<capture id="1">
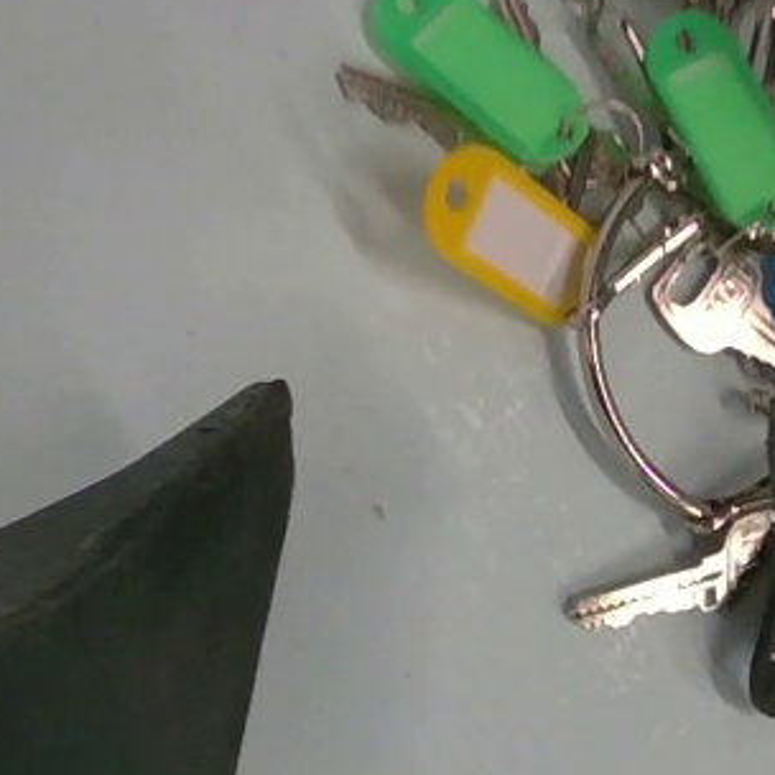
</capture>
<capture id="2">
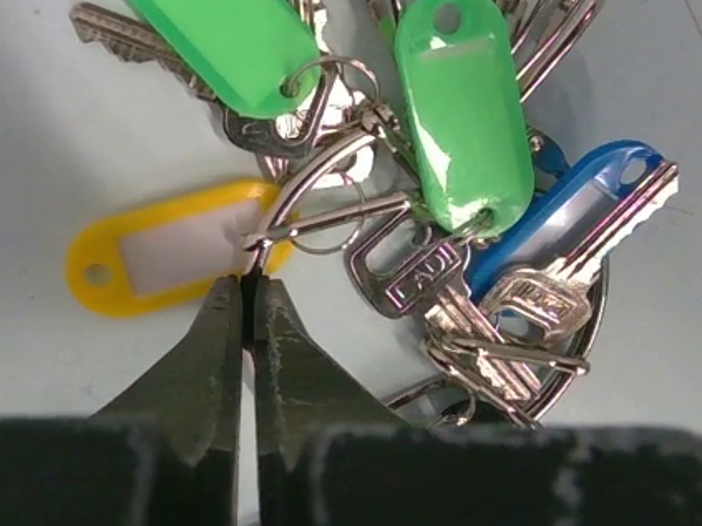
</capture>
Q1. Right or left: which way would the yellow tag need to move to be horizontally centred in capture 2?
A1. Right.

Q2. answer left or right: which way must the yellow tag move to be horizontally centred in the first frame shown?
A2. Left.

